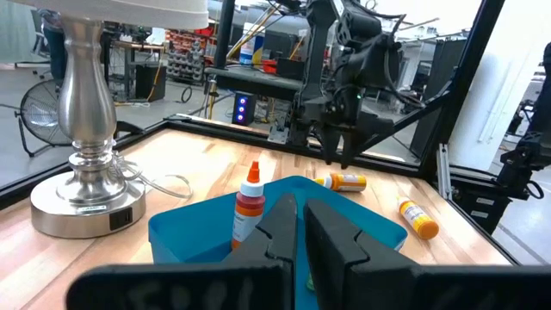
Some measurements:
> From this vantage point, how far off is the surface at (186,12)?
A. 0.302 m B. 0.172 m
A. 0.302 m
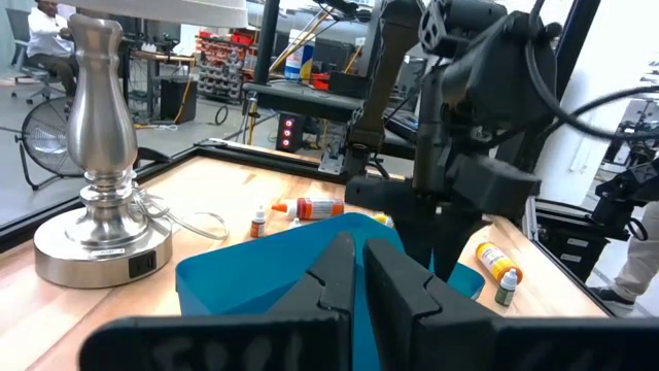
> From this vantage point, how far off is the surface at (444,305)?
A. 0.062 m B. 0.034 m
A. 0.062 m
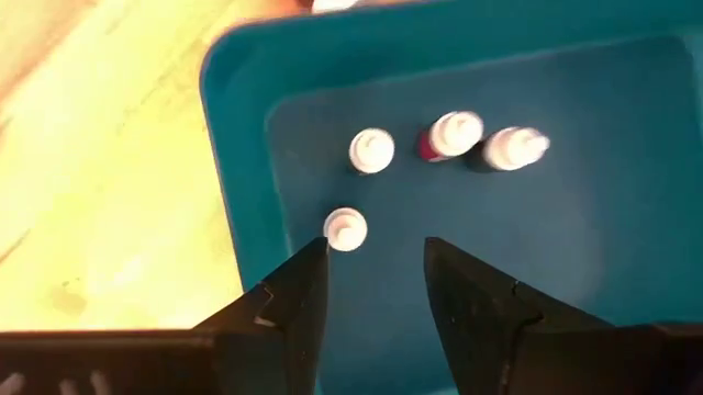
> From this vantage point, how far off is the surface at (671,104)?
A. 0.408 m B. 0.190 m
B. 0.190 m
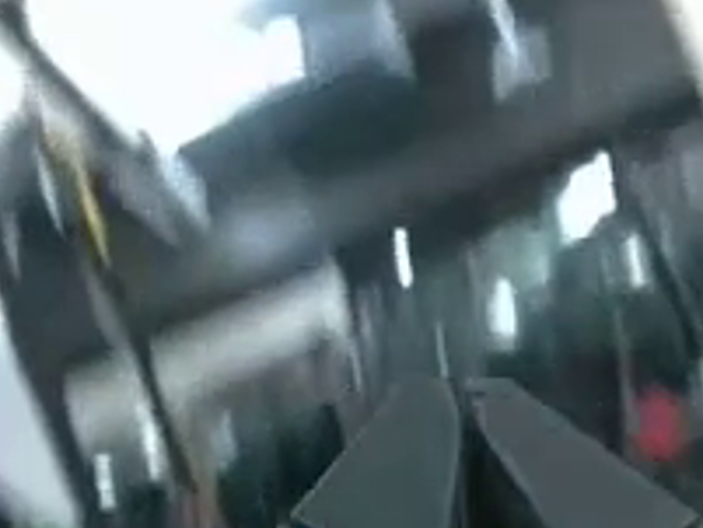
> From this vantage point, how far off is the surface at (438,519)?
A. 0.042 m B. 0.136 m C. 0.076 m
C. 0.076 m
